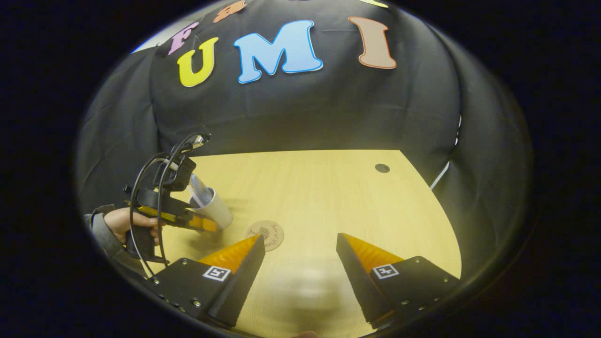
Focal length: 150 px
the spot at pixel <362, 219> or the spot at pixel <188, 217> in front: The spot at pixel <188, 217>.
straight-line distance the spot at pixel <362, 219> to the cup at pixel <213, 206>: 321mm.
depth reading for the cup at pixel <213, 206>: 268mm.
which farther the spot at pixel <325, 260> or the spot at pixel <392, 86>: The spot at pixel <392, 86>.
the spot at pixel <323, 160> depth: 538mm.
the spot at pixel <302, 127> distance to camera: 552mm.
